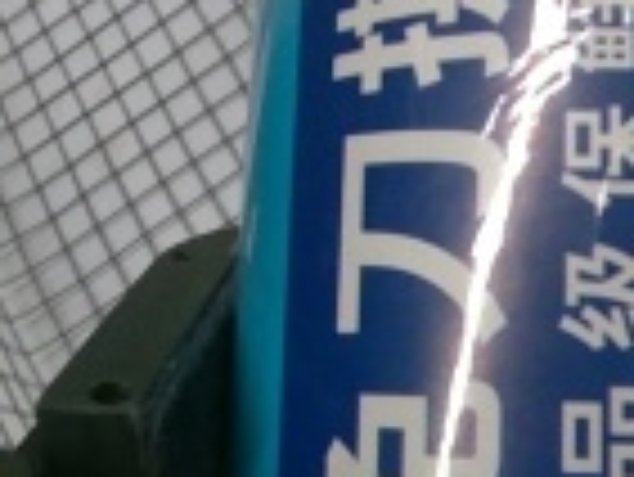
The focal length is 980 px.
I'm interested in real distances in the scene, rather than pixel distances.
the spot at pixel <101, 128> → the spot at pixel <528, 434> length - 29.9 cm
lens-to-box at <582, 236> distance - 6.4 cm
